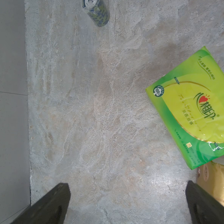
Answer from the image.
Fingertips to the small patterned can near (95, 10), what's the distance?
275 mm

